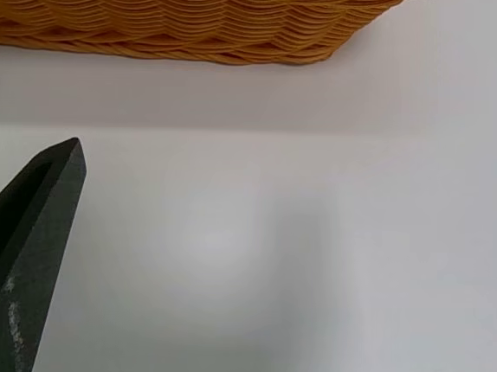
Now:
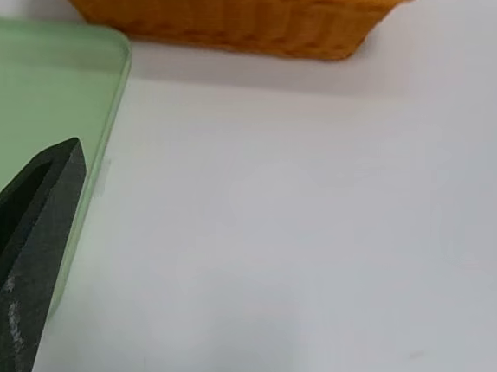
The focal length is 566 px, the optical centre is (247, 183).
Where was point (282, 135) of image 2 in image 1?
[227, 220]
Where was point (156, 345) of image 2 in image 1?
out of view
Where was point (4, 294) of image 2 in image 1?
on the gripper
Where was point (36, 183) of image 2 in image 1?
on the gripper
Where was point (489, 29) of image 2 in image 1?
out of view
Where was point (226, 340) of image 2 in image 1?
out of view
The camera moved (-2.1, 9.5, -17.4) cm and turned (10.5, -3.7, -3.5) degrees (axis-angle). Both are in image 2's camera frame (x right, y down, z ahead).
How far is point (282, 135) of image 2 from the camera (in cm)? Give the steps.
Match in image 1: (227, 220)
Lens distortion: small
With the camera's turn undone = (227, 220) rotated by (-10.5, 3.7, 3.5) degrees = (258, 326)
Parallax in y = 326 − 135 = 191 px
Pixels from centre = 326 − 183 = 143 px
Depth = (focal length × move down − pixels from centre × move ahead) ÷ parallax = (566 × 9.5 − 143 × (-17.4)) ÷ 191 = (5377 − (-2488.2)) ÷ 191 = 7865.2 ÷ 191 = 41.2 cm
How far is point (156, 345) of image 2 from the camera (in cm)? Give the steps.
Match in image 1: out of view, so can't triangulate
Estimated depth ≈ 30.2 cm
